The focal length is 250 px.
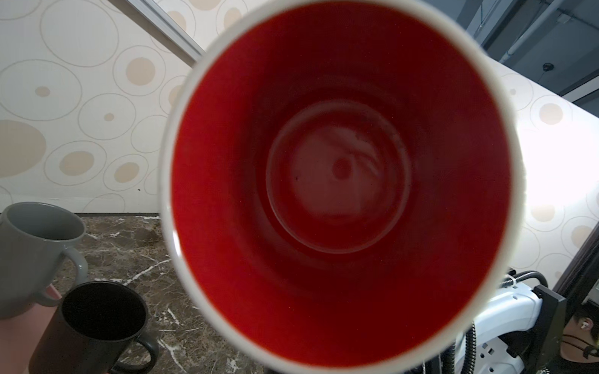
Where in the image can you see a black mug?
(91,336)

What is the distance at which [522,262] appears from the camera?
2.065 ft

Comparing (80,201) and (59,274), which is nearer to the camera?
(59,274)

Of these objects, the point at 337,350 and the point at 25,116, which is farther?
the point at 25,116

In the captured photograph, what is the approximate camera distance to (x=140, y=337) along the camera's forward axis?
0.329 metres

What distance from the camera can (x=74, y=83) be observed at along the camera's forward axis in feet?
1.579

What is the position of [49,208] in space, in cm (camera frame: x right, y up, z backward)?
(-34.4, -2.7, -38.4)

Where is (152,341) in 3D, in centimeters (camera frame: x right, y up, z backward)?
(-18.1, -17.9, -33.9)

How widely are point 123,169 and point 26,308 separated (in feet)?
1.187

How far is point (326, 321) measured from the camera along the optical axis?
0.074 metres

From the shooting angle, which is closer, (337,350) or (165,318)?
(337,350)

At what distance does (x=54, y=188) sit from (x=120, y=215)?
0.474ft

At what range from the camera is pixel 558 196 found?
2.025ft

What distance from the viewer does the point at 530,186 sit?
25.01 inches

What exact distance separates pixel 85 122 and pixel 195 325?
434 mm

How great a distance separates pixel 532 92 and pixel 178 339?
1023 mm

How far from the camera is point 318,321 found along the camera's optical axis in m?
0.074

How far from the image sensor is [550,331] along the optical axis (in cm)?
32.1
